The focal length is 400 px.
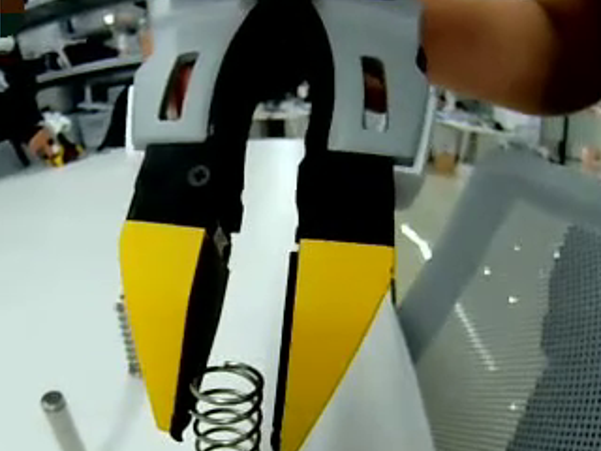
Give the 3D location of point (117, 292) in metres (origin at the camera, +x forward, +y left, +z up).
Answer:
(0.349, 0.175, -0.062)

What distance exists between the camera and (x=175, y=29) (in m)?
0.108

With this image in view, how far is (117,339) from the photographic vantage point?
0.906ft

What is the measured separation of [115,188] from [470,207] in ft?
2.383

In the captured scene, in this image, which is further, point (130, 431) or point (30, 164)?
point (30, 164)

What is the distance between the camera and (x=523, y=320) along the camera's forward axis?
9.33 inches

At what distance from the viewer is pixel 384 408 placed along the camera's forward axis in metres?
0.224

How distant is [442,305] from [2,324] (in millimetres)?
390

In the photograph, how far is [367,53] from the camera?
103 millimetres

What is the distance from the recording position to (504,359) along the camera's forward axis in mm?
236

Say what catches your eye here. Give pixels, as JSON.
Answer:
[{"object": "spring", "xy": [230, 450]}]

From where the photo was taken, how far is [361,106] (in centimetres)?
9.6

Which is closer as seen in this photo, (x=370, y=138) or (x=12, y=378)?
(x=370, y=138)

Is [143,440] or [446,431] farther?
[446,431]

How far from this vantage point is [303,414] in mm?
74

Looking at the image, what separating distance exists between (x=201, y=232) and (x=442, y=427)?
248mm

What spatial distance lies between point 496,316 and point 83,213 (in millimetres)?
645

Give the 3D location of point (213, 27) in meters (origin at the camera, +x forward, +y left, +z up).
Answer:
(0.108, 0.023, 0.061)
